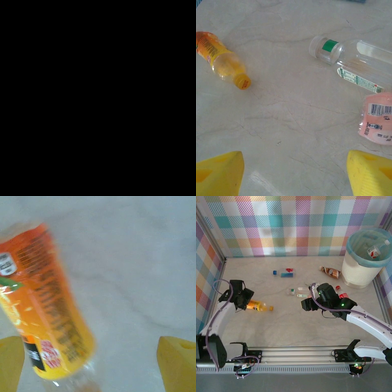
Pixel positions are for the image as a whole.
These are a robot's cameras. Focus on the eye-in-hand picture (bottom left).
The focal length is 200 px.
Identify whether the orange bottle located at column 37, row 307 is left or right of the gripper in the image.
Left
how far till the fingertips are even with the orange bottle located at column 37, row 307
Around 49 mm
